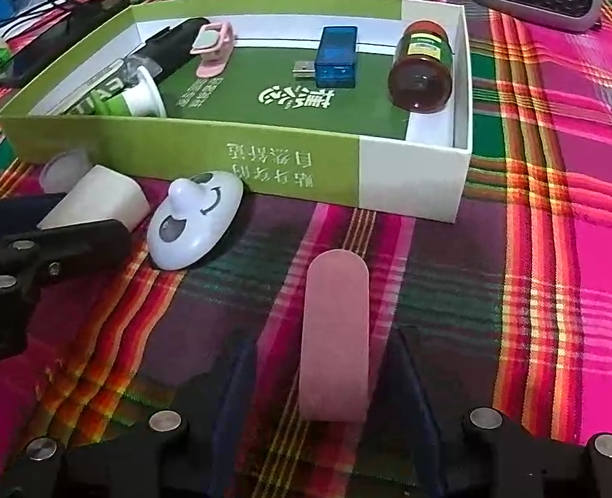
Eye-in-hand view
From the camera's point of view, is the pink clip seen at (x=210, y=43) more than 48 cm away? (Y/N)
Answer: N
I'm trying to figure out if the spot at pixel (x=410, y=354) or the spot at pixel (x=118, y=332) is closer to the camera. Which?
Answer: the spot at pixel (x=410, y=354)
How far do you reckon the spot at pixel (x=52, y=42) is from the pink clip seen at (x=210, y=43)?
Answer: roughly 22.2 cm
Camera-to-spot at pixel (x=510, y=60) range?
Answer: roughly 23.1 cm
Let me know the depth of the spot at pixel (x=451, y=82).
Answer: roughly 17.6 cm
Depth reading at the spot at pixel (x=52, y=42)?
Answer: roughly 31.5 cm
